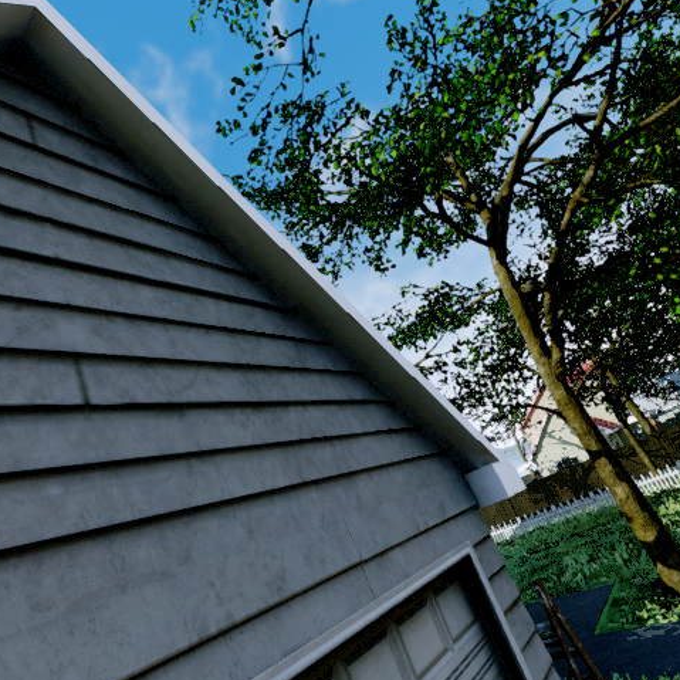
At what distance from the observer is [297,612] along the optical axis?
1.99 metres

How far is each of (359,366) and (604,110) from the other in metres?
6.66

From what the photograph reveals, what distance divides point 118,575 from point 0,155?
6.64 feet

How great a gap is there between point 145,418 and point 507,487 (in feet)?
9.83

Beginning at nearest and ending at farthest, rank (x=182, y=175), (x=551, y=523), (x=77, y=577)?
(x=77, y=577) < (x=182, y=175) < (x=551, y=523)

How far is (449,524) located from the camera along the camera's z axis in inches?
131

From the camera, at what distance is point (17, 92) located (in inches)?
100

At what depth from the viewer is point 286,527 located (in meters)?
2.22

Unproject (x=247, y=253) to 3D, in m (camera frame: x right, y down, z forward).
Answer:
(-0.64, -0.59, 3.19)

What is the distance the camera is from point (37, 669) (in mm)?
1259

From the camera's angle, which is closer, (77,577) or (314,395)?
(77,577)

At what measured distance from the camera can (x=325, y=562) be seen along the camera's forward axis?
2256 millimetres

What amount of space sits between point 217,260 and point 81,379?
1362 millimetres

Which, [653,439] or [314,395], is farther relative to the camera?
[653,439]

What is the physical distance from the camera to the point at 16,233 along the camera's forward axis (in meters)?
2.05

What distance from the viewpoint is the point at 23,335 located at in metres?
1.81

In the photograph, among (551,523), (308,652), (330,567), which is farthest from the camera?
(551,523)

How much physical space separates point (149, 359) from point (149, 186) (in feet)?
4.30

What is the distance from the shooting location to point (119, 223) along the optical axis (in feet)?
8.39

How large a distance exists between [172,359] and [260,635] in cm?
133

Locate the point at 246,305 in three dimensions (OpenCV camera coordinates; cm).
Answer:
(-62, -22, 300)

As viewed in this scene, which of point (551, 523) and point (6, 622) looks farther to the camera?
point (551, 523)

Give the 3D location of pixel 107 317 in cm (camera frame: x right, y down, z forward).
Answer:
(-111, -10, 216)
